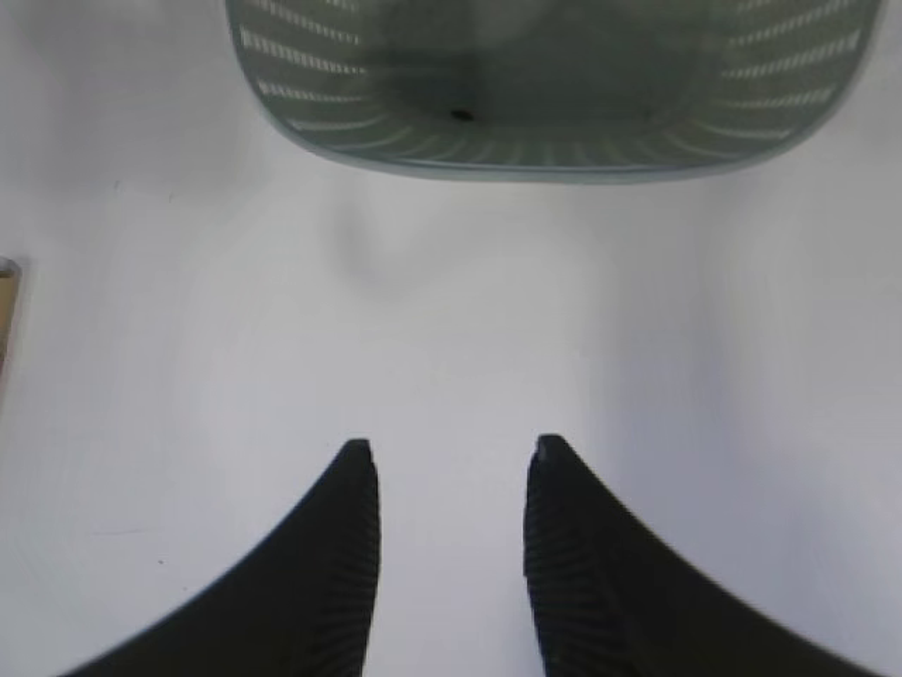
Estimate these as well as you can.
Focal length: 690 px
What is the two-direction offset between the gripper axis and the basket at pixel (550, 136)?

1.5 inches to the right / 1.2 inches up.

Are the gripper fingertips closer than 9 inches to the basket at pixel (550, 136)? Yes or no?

Yes.

